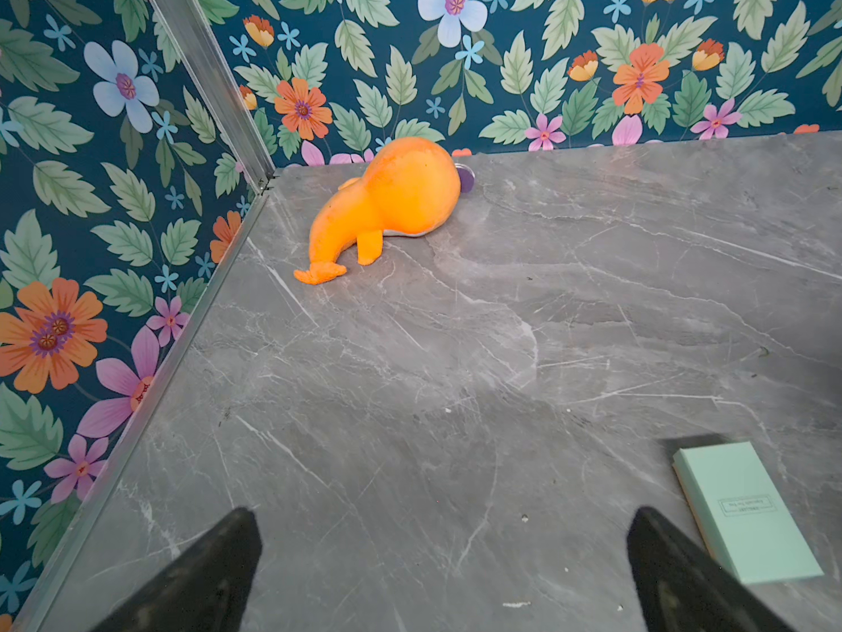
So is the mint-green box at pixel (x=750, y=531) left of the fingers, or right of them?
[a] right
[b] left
a
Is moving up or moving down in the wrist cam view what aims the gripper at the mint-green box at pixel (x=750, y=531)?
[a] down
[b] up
a
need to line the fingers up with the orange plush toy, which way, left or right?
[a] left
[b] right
a
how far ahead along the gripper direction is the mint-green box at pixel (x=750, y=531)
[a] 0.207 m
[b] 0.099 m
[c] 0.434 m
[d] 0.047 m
b
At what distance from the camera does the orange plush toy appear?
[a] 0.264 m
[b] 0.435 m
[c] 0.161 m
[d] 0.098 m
b
